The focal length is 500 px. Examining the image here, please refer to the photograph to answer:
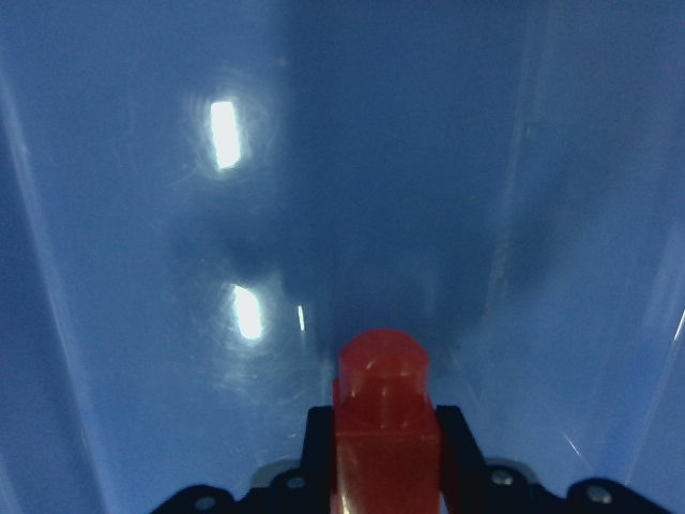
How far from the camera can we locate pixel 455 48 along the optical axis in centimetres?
13.3

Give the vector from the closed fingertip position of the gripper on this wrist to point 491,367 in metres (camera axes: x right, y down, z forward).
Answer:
(0.041, -0.018, 0.020)

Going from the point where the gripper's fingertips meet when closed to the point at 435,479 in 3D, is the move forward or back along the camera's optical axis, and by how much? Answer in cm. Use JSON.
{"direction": "back", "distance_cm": 2.5}

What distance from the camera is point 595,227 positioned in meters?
0.160

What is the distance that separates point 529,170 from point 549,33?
0.124 feet

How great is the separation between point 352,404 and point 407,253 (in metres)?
0.049

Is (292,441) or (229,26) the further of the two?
(292,441)

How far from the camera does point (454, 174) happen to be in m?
0.148

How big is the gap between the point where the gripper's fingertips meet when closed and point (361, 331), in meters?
0.035

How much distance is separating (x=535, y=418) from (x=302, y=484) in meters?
0.116

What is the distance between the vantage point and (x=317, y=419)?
0.142m

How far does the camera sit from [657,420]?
0.198 m

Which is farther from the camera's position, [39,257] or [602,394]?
[602,394]

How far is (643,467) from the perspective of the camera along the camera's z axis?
0.208 m

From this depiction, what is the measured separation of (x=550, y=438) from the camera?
19.9 centimetres

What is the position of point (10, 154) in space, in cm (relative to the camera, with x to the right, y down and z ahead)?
(-8.9, -2.8, 13.2)

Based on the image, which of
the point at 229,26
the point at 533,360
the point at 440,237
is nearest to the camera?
the point at 229,26

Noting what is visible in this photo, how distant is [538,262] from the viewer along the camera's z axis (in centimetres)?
16.4

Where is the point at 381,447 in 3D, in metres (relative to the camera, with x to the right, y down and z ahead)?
(0.010, 0.051, 0.134)

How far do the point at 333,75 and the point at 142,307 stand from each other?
0.091m

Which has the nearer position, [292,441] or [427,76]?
[427,76]

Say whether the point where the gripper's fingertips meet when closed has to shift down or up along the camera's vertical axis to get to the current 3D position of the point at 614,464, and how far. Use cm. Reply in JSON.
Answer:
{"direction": "down", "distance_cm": 2.9}

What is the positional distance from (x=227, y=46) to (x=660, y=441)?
0.216 meters

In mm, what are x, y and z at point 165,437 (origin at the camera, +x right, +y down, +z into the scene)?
(-65, 64, 179)

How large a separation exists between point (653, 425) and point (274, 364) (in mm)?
154

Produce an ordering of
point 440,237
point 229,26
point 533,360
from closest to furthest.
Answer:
point 229,26
point 440,237
point 533,360

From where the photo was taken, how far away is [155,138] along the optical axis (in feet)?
0.443
